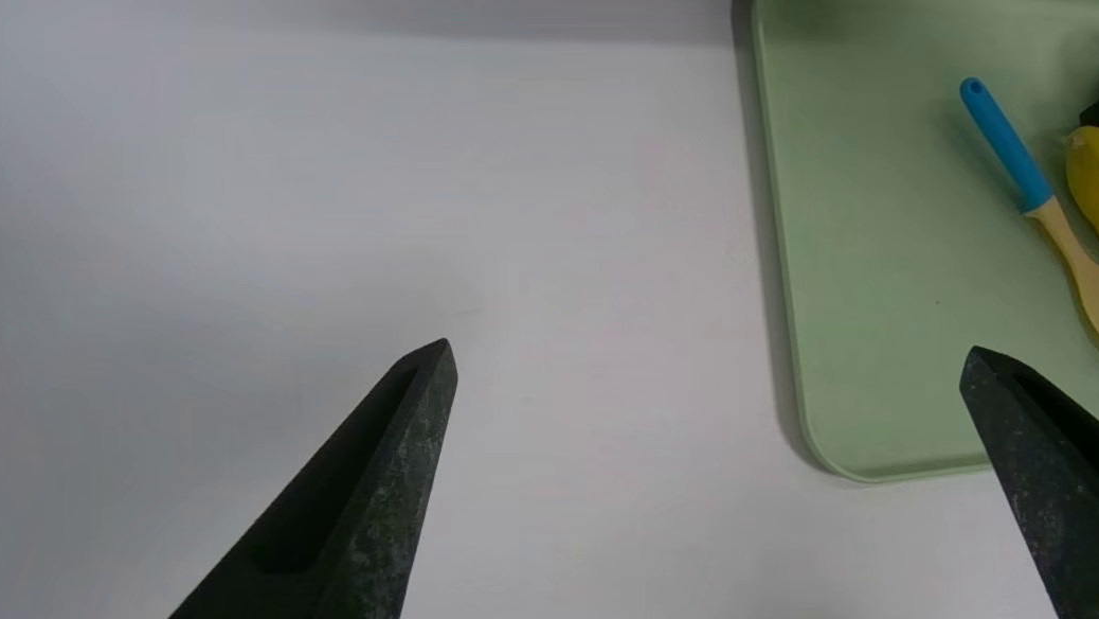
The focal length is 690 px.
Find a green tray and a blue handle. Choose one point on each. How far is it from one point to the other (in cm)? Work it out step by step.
Green tray: pixel (920, 268), depth ≈ 34.9 cm
Blue handle: pixel (990, 120), depth ≈ 34.8 cm
Offset across the image ≈ 8.4 cm
Depth offset = 34.9 − 34.8 = 0.1 cm
Distance = √(offset across the image² + depth offset²) = √(8.4² + 0.1²) = 8.4 cm
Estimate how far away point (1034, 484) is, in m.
0.101
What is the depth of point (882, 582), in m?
0.325
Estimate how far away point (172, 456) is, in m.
0.264
